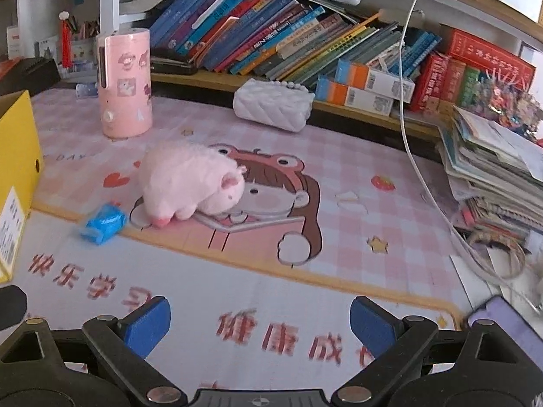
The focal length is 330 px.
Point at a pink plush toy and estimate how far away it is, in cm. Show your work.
Location: (184, 177)
Edge pixels: (142, 189), (237, 166)
Size in pixels = √((237 − 142)² + (189 − 166)²) = 98 px
Real size ≈ 9.5 cm
Depth = focal length × real size / size in pixels = 330 × 9.5 / 98 = 32.0 cm
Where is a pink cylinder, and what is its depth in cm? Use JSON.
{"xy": [124, 50], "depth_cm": 37.1}
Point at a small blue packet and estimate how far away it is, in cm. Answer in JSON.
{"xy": [107, 220], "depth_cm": 28.9}
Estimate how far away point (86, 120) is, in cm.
50.0
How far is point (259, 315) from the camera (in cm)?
25.7
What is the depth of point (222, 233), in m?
0.32
